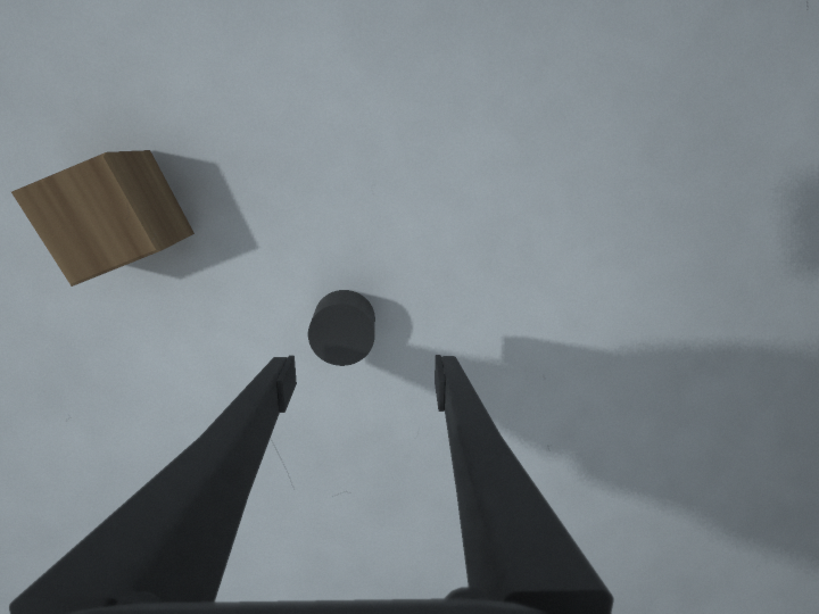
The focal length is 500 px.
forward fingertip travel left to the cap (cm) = 1.5
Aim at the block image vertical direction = up
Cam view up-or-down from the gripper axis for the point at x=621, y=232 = up
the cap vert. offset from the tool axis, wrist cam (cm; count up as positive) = +0.7
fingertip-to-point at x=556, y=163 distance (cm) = 9.1
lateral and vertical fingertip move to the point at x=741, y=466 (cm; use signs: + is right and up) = [+15.1, -6.5]
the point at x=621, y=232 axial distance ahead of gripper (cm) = 3.6
